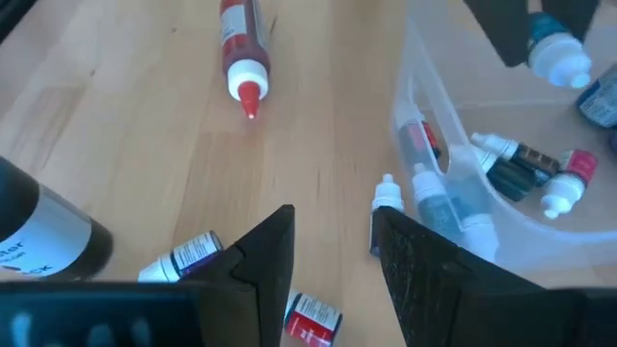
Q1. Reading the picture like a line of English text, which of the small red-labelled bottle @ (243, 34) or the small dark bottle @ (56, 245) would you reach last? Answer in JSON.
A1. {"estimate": "the small red-labelled bottle"}

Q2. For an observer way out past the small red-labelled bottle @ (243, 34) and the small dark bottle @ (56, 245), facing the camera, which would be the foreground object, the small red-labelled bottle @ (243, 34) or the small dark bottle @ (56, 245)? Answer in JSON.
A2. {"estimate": "the small red-labelled bottle"}

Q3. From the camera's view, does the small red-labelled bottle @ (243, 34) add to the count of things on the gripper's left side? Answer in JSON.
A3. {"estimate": "yes"}

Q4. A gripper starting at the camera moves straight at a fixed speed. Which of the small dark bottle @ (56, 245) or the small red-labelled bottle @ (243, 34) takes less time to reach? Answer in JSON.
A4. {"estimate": "the small dark bottle"}

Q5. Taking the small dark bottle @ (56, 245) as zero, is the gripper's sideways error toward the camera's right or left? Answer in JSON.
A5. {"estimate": "right"}

